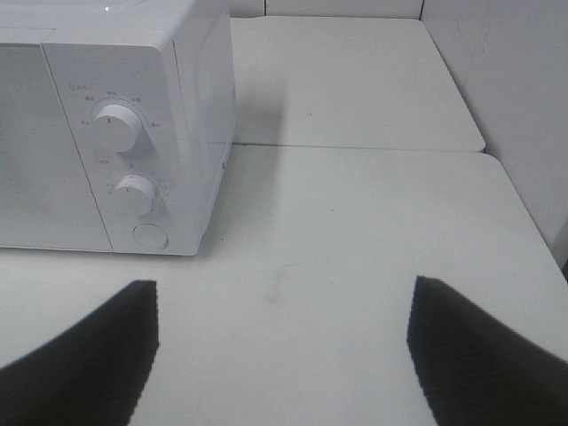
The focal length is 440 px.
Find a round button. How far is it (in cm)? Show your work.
Location: (117, 126)
Opposite edges: (105, 148), (127, 108)
Apparent size = sqrt((127 - 105)^2 + (148 - 108)^2) = 46 px
Actual size: about 4.0 cm
Depth = focal length * actual size / apparent size = 440 * 4.0 / 46 = 38.3 cm
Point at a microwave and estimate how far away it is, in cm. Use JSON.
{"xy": [117, 88], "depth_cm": 36.0}
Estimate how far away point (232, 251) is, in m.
0.513
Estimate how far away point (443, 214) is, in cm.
56.2
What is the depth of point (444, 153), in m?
0.663
